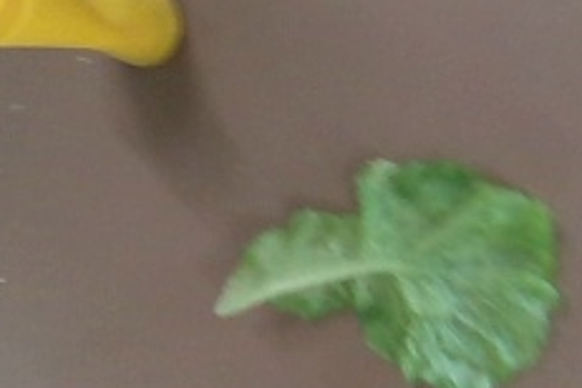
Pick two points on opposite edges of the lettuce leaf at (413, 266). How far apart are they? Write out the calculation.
True span ≈ 14.2 cm
Endpoints: (288, 220), (553, 317)
Apparent span = √((553 − 288)² + (317 − 220)²) = 282 px
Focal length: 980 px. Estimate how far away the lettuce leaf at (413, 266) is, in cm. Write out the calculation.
Distance from the camera = focal length × true span / apparent span = 980 × 14.2 / 282 = 49.3 cm
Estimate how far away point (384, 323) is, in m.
0.50
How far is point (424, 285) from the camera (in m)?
0.48
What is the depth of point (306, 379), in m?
0.53
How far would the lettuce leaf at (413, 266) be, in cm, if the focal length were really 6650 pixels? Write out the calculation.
Distance from the camera = focal length × true span / apparent span = 6650 × 14.2 / 282 = 334.9 cm
